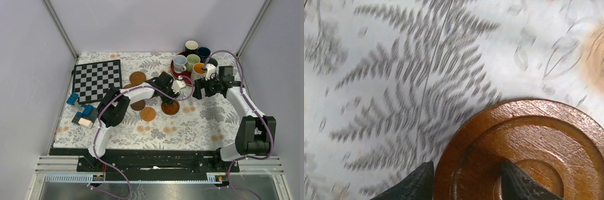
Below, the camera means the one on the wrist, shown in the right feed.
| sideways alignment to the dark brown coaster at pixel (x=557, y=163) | Right by 4.9 centimetres |
